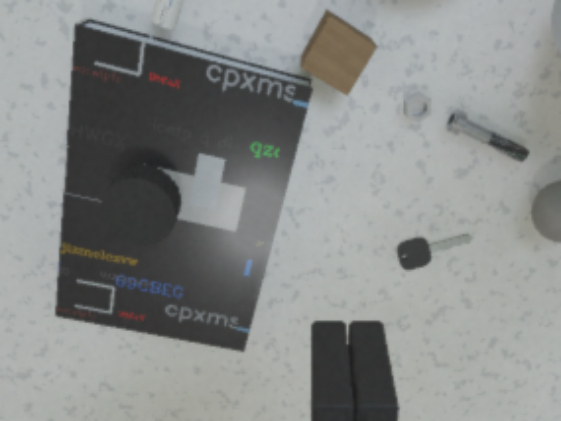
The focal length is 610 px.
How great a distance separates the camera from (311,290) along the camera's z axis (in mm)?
459

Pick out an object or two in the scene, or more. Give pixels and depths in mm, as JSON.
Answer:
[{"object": "bolt", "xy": [485, 136], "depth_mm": 396}, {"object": "key", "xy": [424, 250], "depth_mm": 440}, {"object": "nut", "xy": [426, 109], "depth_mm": 396}, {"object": "cube", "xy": [337, 52], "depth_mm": 358}, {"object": "book", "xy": [213, 170], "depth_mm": 396}]

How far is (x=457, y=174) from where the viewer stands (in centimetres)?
42.0

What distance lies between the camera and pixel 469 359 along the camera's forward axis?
0.484 meters

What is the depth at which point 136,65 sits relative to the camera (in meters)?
0.372

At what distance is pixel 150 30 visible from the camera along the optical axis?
0.387 metres

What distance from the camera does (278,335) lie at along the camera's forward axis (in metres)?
0.476

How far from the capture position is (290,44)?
0.389 m

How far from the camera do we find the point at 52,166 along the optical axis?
42.3 cm
